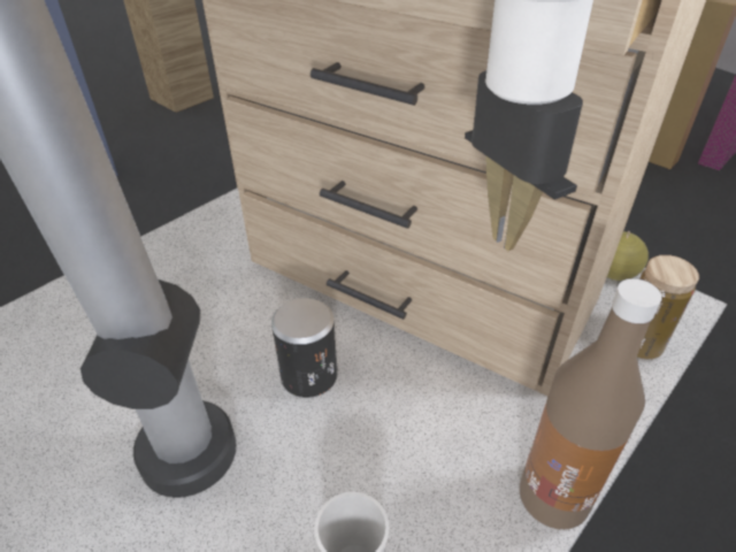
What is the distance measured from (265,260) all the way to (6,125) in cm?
53.3

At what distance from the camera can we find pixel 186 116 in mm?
2715

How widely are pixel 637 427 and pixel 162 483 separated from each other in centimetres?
54.7

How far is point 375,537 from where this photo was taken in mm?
547

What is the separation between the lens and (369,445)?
66.7 centimetres

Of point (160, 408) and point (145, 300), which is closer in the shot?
point (145, 300)

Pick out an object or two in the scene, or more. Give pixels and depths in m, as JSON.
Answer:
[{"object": "bottle", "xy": [589, 414], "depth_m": 0.470}, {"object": "jar", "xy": [673, 303], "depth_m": 0.685}, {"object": "can", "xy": [305, 347], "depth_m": 0.651}]

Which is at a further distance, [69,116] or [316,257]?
[316,257]

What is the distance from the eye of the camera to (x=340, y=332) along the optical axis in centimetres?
80.2

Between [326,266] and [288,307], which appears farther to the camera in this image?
[326,266]

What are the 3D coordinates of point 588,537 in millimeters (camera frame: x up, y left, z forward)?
(-554, -467, 1206)

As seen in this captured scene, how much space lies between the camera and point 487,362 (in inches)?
28.62

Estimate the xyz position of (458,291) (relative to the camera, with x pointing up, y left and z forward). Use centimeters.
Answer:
(-1.9, -10.8, 68.3)

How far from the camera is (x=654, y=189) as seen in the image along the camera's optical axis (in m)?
2.211

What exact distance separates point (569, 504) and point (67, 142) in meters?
0.533

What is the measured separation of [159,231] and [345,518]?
63.3 centimetres

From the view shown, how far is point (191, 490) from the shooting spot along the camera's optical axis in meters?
0.611

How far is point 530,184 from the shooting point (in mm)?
389
